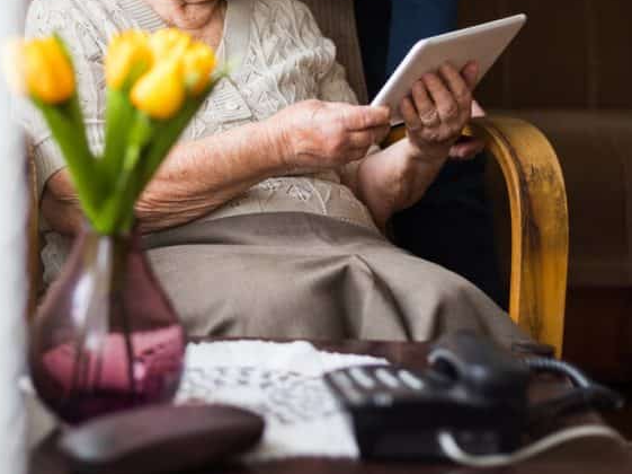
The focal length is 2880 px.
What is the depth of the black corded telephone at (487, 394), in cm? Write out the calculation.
Edge pixels: (357, 452), (605, 388)
Real span across the view ≈ 20.3 cm
Apparent span = sqrt((605 - 357)^2 + (452 - 388)^2) = 256 px
Distance from the camera = focal length * real span / apparent span = 2880 * 20.3 / 256 = 228.4 cm
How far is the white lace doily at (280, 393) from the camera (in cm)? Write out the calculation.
Edge pixels: (176, 395), (353, 433)
Real span across the view ≈ 15.4 cm
Apparent span = sqrt((353 - 176)^2 + (433 - 395)^2) = 181 px
Distance from the camera = focal length * real span / apparent span = 2880 * 15.4 / 181 = 245.0 cm
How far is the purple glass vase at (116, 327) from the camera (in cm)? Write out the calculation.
Edge pixels: (91, 231), (91, 419)
Real span across the view ≈ 15.1 cm
Apparent span = 419 - 231 = 188 px
Distance from the camera = focal length * real span / apparent span = 2880 * 15.1 / 188 = 231.3 cm
